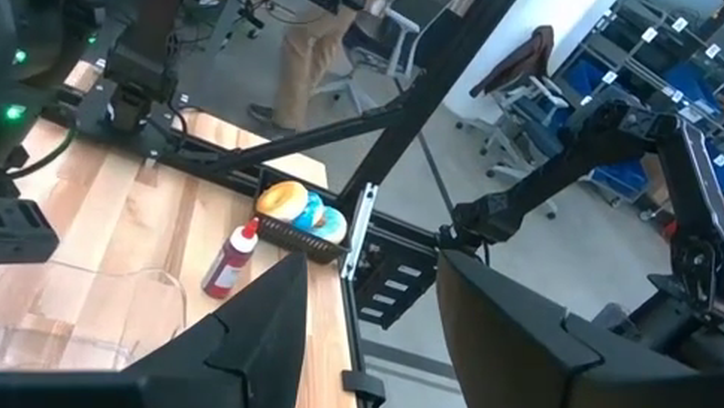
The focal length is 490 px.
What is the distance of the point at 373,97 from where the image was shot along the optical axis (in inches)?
137.73

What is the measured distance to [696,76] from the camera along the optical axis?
4.833m

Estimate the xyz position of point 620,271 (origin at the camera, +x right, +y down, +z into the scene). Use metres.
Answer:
(2.144, 0.555, 4.153)

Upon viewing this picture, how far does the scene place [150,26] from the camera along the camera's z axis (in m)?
0.559

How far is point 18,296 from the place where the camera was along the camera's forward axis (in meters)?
0.443

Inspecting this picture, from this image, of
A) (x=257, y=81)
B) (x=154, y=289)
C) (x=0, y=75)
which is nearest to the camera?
(x=0, y=75)

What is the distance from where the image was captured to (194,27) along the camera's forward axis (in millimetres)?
2700

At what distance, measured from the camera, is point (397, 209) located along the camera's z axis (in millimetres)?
2912

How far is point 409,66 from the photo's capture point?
3.286 metres

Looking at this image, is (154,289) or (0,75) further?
(154,289)

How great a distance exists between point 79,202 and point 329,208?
335 millimetres

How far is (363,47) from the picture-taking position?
316.5 cm

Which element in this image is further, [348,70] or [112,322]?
[348,70]

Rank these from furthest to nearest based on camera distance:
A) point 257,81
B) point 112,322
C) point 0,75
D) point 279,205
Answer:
point 257,81, point 279,205, point 112,322, point 0,75

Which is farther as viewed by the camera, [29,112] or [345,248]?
[345,248]

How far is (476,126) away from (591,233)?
143.9 centimetres

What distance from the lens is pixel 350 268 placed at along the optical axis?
2.453 ft

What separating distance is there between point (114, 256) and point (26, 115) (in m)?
0.304

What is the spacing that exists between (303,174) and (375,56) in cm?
249.8

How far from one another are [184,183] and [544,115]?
13.659 ft

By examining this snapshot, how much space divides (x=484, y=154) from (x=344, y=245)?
12.955ft

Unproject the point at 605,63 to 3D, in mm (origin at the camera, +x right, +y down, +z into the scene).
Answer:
(2417, -1403, 4890)

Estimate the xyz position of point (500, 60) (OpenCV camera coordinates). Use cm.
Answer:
(130.2, -135.6, 459.1)
